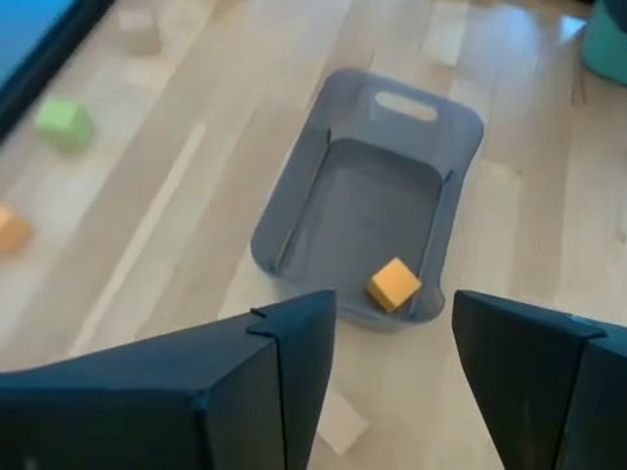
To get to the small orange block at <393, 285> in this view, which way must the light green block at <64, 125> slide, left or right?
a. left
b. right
b
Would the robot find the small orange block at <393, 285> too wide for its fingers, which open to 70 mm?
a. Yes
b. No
b
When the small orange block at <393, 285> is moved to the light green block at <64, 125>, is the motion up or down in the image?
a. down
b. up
b
